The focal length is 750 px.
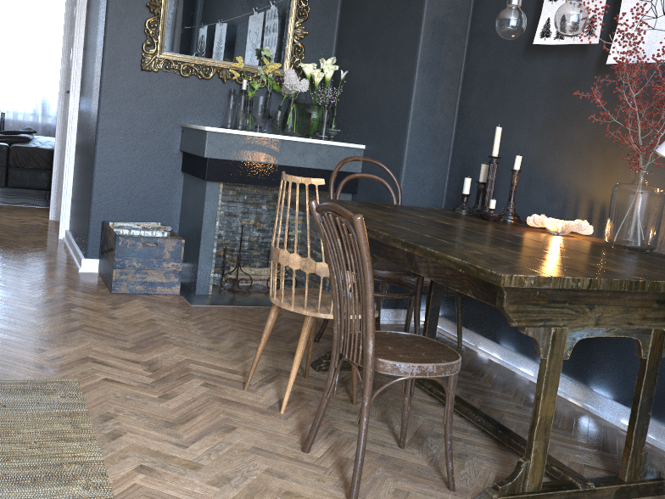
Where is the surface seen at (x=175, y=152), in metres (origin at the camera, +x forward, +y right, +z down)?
(4.70, -0.99, -0.61)

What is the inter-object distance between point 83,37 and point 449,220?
11.6 ft

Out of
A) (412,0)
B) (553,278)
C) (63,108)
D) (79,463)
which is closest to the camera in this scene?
(553,278)

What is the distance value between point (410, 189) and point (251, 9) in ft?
5.27

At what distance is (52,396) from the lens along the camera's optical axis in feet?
8.46

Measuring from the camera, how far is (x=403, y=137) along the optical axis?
415 centimetres

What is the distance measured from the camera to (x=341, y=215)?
2070mm

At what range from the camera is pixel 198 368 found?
121 inches

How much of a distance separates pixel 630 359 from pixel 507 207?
31.5 inches

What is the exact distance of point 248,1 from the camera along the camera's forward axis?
4.70 meters

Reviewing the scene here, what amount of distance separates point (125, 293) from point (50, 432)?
1.91 m

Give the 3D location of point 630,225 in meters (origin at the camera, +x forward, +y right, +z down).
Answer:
(2.67, 1.05, -0.09)

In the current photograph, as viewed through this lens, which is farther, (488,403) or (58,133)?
(58,133)

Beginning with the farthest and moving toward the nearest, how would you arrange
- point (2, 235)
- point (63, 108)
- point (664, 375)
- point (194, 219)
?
point (63, 108), point (2, 235), point (194, 219), point (664, 375)

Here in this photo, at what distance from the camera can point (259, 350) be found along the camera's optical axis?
2887 millimetres

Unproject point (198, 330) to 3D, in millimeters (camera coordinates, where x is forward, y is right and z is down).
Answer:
(3631, -646, 391)

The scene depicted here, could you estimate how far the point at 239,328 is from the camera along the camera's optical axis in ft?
12.3

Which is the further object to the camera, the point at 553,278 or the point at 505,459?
the point at 505,459

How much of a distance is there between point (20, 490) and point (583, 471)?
176cm

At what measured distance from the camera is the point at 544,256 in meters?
2.26

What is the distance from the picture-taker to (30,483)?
199 centimetres

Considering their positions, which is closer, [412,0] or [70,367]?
[70,367]

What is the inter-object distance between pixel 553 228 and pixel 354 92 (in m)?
2.17
